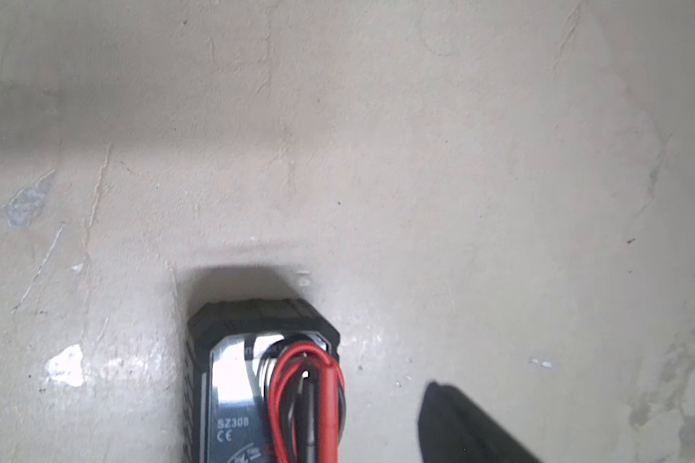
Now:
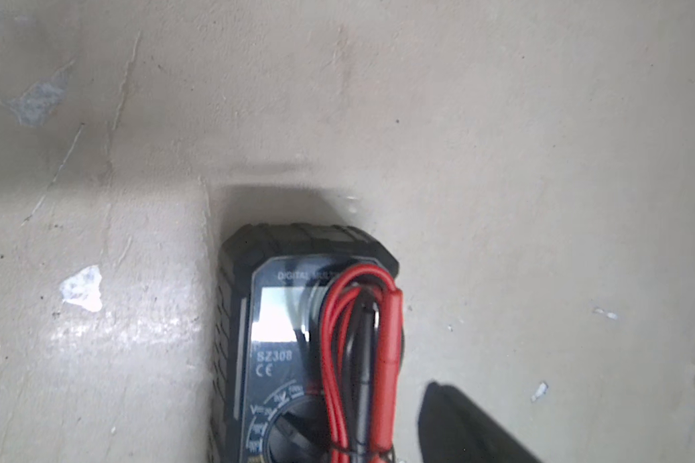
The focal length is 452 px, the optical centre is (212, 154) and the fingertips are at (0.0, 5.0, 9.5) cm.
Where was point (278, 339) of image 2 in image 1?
[236, 407]
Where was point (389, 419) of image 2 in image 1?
out of view
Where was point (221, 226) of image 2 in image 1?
[187, 304]
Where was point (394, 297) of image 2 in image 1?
[329, 369]
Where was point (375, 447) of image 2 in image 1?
out of view
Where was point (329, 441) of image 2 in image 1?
out of view
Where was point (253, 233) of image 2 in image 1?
[211, 314]
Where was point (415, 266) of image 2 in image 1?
[362, 330]
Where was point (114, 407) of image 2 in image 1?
out of view
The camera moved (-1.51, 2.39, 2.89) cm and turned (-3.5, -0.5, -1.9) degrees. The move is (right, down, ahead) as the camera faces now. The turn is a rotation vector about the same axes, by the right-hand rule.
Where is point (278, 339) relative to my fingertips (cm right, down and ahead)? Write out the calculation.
Same point in image 1: (236, 407)
Lens distortion: small
With the camera's turn undone = (236, 407) rotated by (3.5, 0.5, 1.9) degrees = (231, 373)
Disparity in x = 231 − 278 = -47 px
Pixels from centre = 231 − 212 = 19 px
Depth = (focal length × move right − pixels from centre × move ahead) ÷ disparity = (452 × (-1.51) − 19 × 2.89) ÷ (-47) = (-682.52 − 54.91) ÷ (-47) = -737.43 ÷ (-47) = 15.7 cm
Right of the camera ≈ 2.3 cm
Down from the camera ≈ 6.1 cm
Offset = (right, down, depth) − fingertips = (2.3, 6.1, 15.7) − (0.0, 5.0, 9.5) = (2.3, 1.1, 6.2) cm
If I closed now, would that point be between the fingertips? no
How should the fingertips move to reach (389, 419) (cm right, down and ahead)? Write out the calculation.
Same point in image 1: out of view, so can't triangulate
Depth by eye ≈ 15.2 cm
Right of the camera ≈ 6.0 cm
Down from the camera ≈ 8.4 cm
Offset = (right, down, depth) − fingertips = (6.0, 8.4, 15.2) − (0.0, 5.0, 9.5) = (6.0, 3.4, 5.7) cm
If I closed now, would that point be between the fingertips? no
